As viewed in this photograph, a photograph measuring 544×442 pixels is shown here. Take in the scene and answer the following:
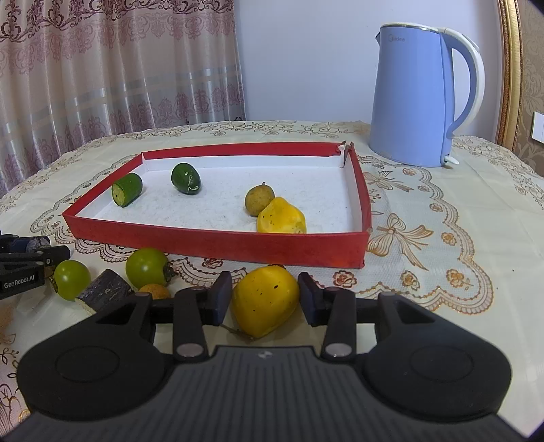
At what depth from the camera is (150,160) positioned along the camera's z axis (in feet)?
1.237

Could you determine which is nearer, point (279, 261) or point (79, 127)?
point (279, 261)

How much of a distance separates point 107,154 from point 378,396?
0.655 m

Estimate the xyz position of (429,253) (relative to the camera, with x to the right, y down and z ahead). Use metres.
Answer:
(0.145, 0.033, 0.187)

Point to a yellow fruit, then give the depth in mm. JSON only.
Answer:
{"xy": [265, 303], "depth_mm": 126}

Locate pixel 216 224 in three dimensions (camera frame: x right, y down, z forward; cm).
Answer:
(-4.6, 0.9, 24.6)

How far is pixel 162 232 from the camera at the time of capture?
19.4 centimetres

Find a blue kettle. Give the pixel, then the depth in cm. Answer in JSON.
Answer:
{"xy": [418, 102], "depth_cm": 30.2}

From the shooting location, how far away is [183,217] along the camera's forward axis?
260mm

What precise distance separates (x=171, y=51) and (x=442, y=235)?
121.0 cm

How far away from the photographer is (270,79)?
115.5cm

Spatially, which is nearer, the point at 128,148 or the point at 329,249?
the point at 329,249

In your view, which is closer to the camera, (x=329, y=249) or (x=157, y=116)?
(x=329, y=249)

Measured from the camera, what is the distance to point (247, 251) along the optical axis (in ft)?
0.623

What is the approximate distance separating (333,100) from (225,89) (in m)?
0.595

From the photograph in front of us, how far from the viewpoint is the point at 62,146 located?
0.727 metres

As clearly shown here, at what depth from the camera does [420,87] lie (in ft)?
0.951

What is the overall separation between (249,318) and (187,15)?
137.1 cm

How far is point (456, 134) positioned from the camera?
11.77 inches
